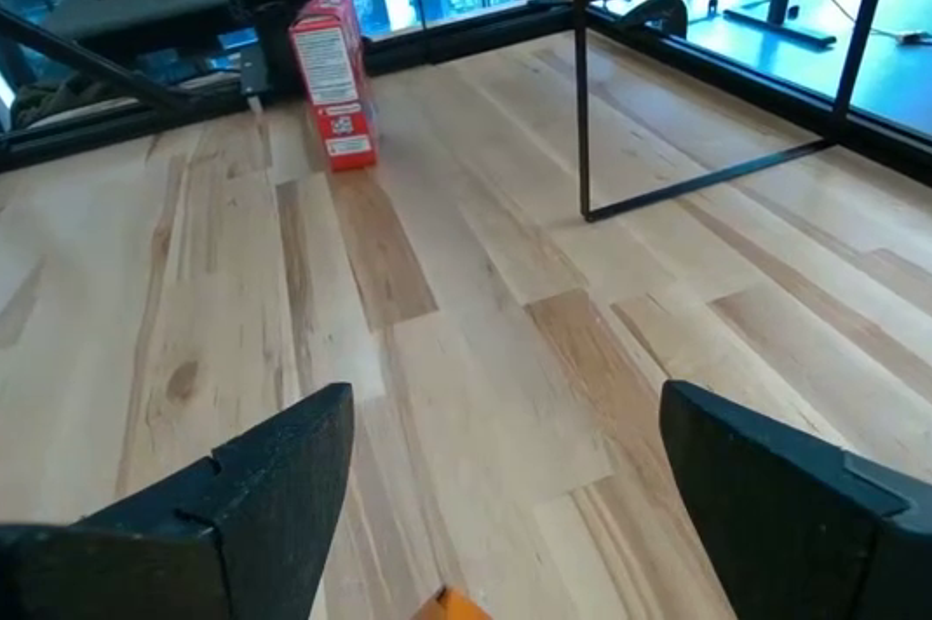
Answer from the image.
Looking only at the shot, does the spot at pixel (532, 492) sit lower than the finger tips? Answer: yes
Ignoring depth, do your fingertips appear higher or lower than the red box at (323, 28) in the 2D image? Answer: lower
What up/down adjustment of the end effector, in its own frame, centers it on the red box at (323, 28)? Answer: up by 102 mm
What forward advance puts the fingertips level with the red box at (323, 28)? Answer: 372 mm
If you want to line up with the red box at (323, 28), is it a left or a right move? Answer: left
